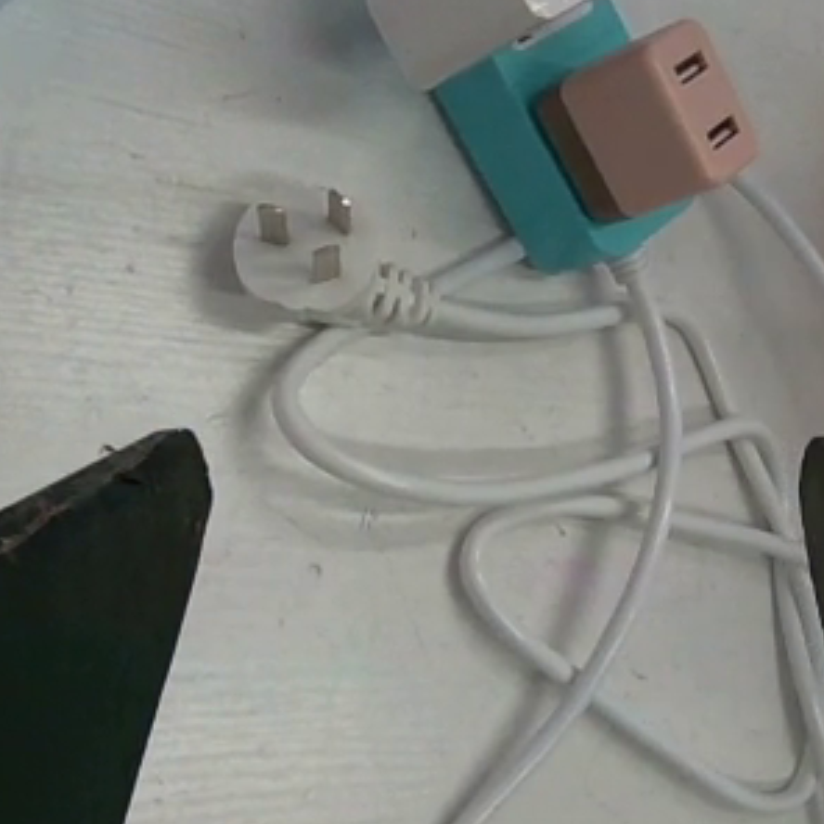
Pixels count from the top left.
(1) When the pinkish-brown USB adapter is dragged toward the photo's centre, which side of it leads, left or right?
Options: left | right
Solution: left
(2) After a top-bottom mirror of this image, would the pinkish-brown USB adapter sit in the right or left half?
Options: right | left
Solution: right
